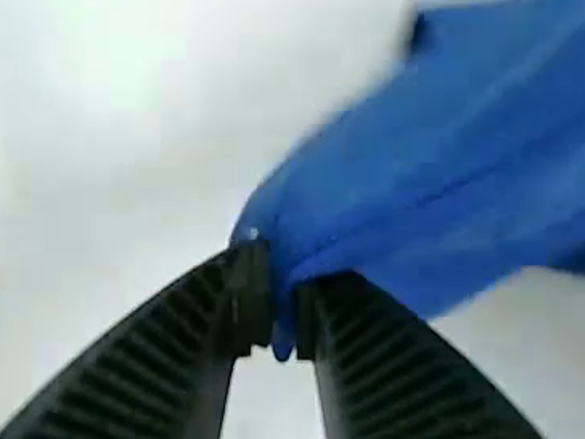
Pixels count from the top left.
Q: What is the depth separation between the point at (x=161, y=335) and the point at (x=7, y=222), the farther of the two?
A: The gap is 18.4 cm.
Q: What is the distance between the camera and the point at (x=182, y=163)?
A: About 27.5 cm from the camera.
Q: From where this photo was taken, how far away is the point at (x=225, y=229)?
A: It's about 26.9 cm away.
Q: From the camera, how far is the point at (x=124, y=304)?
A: It's about 27.7 cm away.
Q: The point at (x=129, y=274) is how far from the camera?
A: Close to 27.8 cm.
